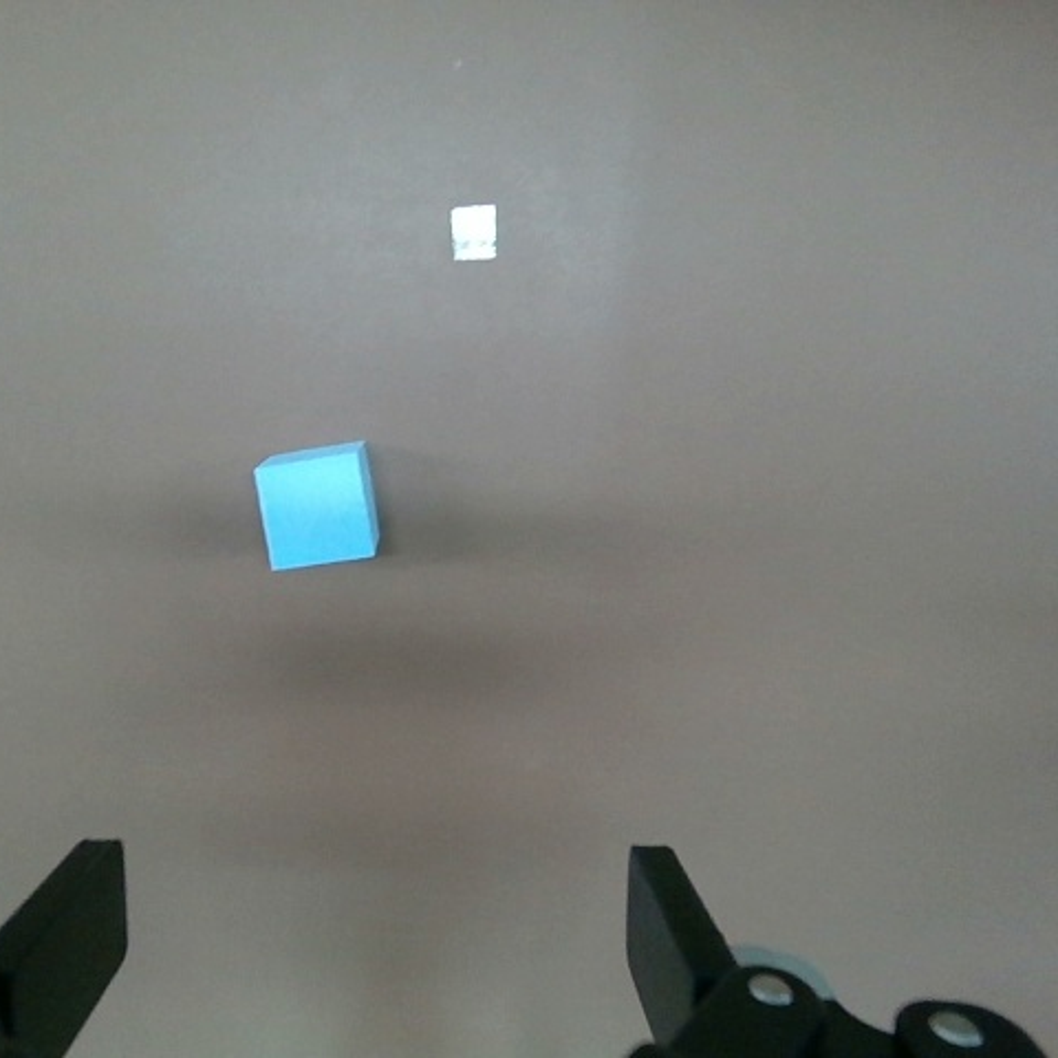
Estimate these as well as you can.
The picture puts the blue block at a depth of 49.5 cm.
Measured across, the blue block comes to 6.5 cm.
